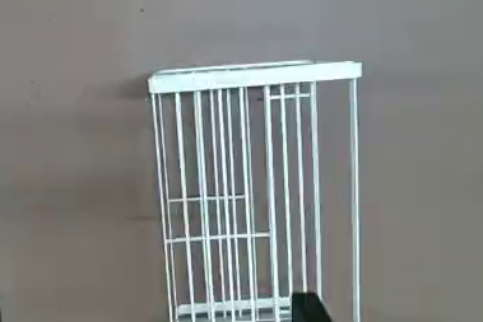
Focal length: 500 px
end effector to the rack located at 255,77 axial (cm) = 26.7
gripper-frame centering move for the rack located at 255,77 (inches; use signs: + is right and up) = [+2.9, +2.5]
